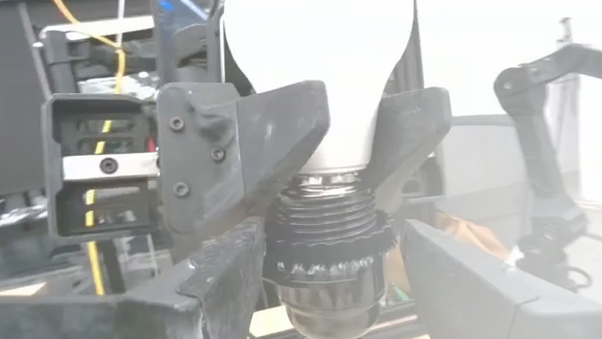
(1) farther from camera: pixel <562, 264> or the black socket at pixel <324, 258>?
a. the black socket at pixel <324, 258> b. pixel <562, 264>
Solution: b. pixel <562, 264>
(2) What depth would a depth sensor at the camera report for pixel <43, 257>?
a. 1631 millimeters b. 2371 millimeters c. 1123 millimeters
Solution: b. 2371 millimeters
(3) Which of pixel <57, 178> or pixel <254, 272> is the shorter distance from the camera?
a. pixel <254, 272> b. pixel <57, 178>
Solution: a. pixel <254, 272>
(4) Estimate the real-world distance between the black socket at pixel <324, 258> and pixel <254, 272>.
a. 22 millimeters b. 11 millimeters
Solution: a. 22 millimeters
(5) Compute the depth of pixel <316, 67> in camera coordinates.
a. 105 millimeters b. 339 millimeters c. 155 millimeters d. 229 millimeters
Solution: a. 105 millimeters
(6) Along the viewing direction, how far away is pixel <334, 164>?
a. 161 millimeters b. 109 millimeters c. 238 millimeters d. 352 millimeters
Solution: b. 109 millimeters
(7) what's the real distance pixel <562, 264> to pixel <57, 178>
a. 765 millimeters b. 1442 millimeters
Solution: a. 765 millimeters
